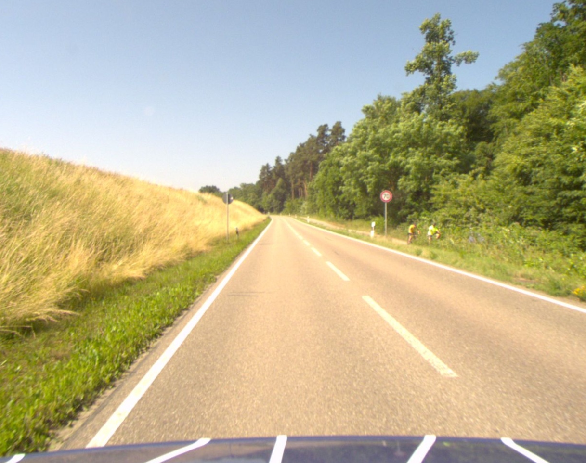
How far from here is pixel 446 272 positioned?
11616 millimetres

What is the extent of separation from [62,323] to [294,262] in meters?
9.41

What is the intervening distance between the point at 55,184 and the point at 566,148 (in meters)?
23.5

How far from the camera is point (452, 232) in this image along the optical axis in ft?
98.1

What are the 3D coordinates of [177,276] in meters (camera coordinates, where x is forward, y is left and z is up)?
(10.70, 2.82, -1.09)

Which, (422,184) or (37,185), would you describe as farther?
(422,184)

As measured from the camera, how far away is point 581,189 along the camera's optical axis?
71.7 feet

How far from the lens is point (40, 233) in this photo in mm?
10009

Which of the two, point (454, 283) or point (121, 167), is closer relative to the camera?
point (454, 283)

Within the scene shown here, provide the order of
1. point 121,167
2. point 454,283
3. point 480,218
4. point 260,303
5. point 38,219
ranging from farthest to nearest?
point 480,218
point 121,167
point 38,219
point 454,283
point 260,303

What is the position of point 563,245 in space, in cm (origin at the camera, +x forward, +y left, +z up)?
(2107, -1279, -66)

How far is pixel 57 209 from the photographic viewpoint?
13.0 m

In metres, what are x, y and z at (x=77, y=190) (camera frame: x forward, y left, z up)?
(15.32, 7.63, 1.45)

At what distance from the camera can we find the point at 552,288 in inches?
316

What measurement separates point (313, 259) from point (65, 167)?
13259mm

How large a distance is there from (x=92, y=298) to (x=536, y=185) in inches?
1087

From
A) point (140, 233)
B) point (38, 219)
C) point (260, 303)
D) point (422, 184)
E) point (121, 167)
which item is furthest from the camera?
point (422, 184)

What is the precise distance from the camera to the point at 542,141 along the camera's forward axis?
88.0 feet

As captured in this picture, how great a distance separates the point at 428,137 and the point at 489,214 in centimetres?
991

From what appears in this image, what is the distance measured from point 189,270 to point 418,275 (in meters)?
5.99

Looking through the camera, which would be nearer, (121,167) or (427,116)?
(121,167)

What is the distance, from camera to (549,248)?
21703 mm

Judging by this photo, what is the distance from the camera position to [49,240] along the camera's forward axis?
1015 cm
